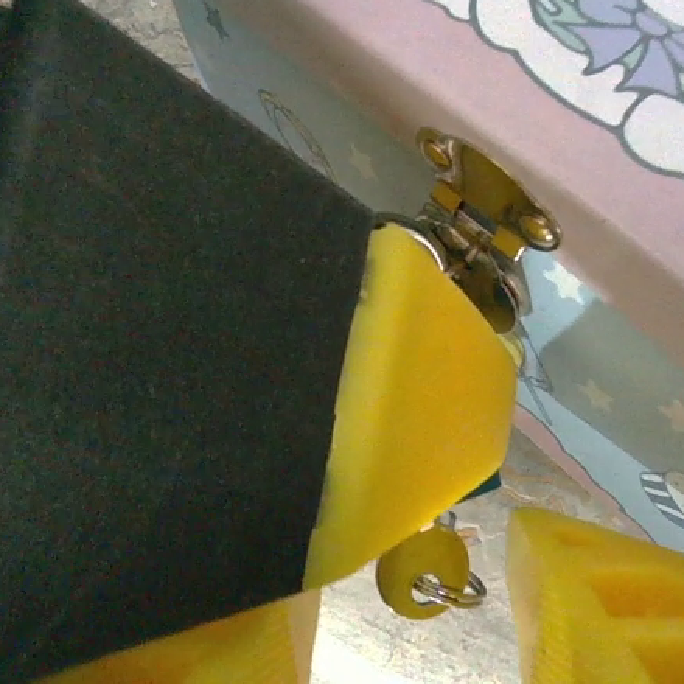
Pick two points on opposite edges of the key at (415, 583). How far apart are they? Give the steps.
True span ≈ 1.4 cm
Edges: (383, 598), (468, 559)
Span in the image = sqrt((468 - 383)^2 + (598 - 559)^2) = 94 px
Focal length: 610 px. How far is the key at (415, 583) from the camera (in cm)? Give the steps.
Depth = focal length * true span / span in the image = 610 * 1.4 / 94 = 9.1 cm
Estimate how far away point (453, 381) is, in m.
0.07
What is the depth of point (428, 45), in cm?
8.0
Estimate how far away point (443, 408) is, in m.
0.07
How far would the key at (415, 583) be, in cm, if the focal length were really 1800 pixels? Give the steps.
Depth = focal length * true span / span in the image = 1800 * 1.4 / 94 = 26.8 cm
